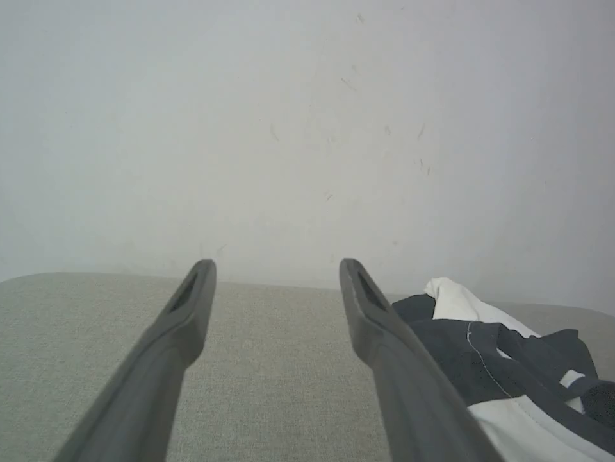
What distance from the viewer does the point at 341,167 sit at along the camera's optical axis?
594 mm

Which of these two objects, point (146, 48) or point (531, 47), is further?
point (531, 47)

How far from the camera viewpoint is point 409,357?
0.068 meters

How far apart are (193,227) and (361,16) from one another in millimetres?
471

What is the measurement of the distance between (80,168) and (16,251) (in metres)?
0.229

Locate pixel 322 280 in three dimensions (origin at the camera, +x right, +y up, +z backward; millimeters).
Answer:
(31, -105, -681)

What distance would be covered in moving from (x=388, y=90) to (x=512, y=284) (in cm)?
53.4

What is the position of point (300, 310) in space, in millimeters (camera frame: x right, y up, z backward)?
(-10, -110, -437)

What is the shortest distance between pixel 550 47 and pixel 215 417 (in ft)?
2.486

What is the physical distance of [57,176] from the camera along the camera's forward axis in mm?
534

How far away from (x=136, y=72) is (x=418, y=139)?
19.77 inches

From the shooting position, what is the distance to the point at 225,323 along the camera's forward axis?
0.382 metres

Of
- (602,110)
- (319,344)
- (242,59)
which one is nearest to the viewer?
(319,344)

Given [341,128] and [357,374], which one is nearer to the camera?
[357,374]

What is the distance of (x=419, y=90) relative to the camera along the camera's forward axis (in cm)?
55.8

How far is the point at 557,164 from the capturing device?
0.644 metres

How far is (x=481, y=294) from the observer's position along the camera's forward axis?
749mm

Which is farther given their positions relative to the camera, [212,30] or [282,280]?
[282,280]

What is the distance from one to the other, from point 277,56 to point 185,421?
51.3 cm

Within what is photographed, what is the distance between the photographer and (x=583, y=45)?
1.844 ft

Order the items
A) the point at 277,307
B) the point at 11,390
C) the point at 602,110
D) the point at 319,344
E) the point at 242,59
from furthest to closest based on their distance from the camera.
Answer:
the point at 602,110 > the point at 242,59 > the point at 277,307 > the point at 319,344 > the point at 11,390

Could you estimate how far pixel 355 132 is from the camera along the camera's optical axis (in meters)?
0.572

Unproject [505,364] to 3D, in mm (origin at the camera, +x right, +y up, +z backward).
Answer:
(139, -94, -230)
